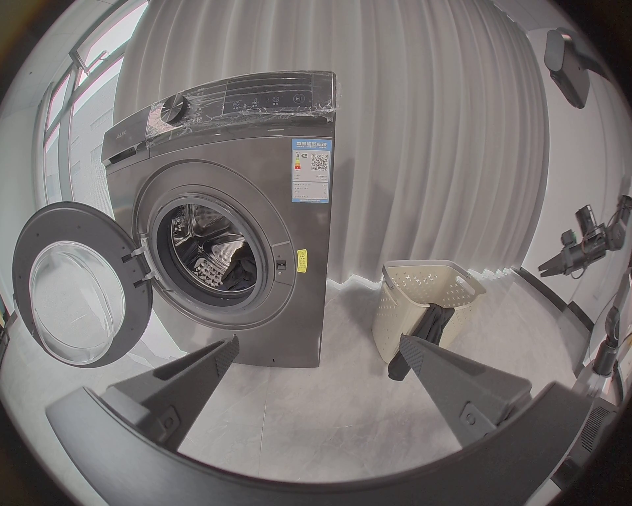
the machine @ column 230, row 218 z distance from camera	0.312m
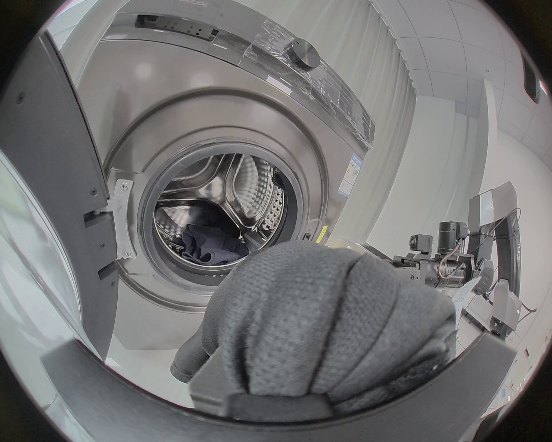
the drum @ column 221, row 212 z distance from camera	0.534m
